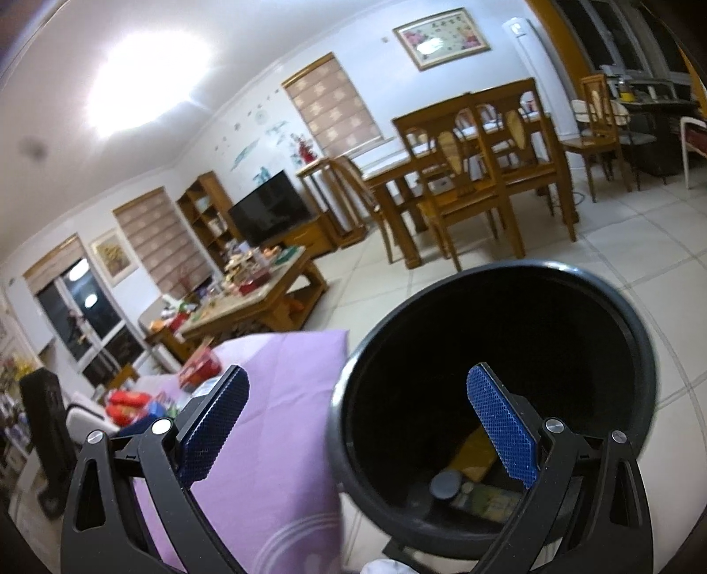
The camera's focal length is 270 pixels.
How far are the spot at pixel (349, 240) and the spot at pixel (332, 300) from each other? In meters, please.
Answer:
1.272 m
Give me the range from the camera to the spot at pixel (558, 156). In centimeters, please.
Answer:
112.5 cm
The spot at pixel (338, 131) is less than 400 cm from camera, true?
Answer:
yes
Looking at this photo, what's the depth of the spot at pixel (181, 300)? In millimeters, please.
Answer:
3622 mm
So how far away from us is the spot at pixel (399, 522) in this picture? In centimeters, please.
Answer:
12.3 cm
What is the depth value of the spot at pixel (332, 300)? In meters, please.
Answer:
2.302 m
